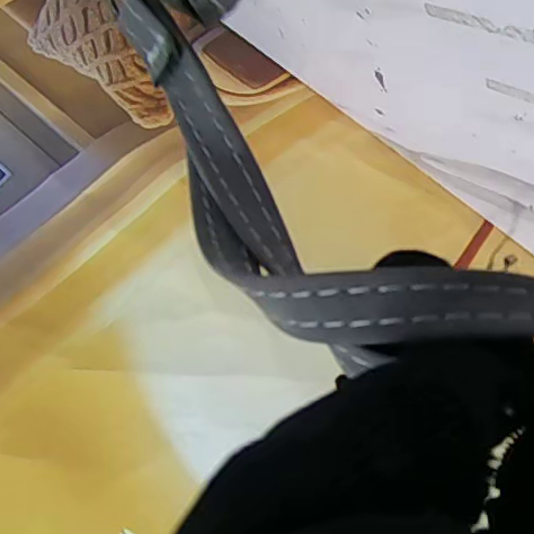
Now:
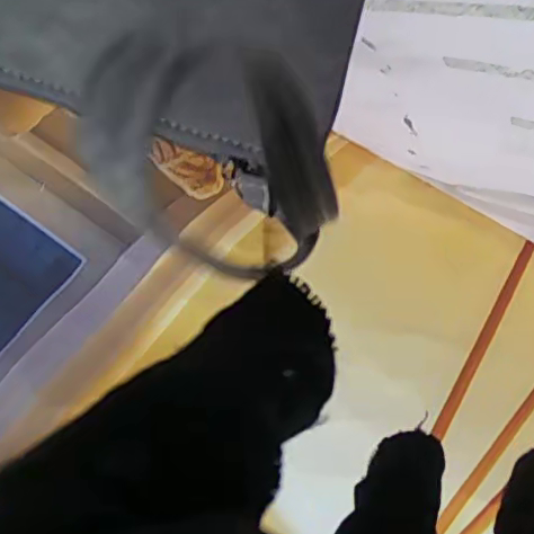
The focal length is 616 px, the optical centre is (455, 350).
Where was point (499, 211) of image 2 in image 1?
[461, 185]
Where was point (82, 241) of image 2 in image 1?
[9, 154]
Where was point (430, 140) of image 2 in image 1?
[400, 98]
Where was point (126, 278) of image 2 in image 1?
[54, 200]
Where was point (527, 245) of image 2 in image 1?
[485, 224]
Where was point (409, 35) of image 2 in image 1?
out of view
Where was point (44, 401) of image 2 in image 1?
out of view
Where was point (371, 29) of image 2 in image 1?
out of view
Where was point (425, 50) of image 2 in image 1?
out of view
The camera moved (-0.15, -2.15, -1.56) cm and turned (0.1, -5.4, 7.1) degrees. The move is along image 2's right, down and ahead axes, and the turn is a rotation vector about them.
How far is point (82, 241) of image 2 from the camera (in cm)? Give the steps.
Same point in image 1: (9, 154)
Lens distortion: small
With the camera's turn undone = (9, 154) rotated by (-0.1, 5.4, -7.1) degrees = (73, 217)
Parallax in y = 217 - 241 = -24 px
Pixels from centre = 217 - 350 = -133 px
Depth = (focal length × move down - pixels from centre × move ahead) / parallax = (616 × (-2.15) - (-133) × (-1.56)) / (-24) = (-1324.4 - 207.48) / (-24) = -1531.88 / (-24) = 63.8 cm
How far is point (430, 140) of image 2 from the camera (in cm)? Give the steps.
Same point in image 1: (400, 98)
Lens distortion: small
With the camera's turn undone = (400, 98) rotated by (-0.1, 5.4, -7.1) degrees = (428, 106)
Parallax in y = 106 - 140 = -34 px
Pixels from centre = 106 - 350 = -244 px
Depth = (focal length × move down - pixels from centre × move ahead) / parallax = (616 × (-2.15) - (-244) × (-1.56)) / (-34) = (-1324.4 - 380.64) / (-34) = -1705.04 / (-34) = 50.1 cm
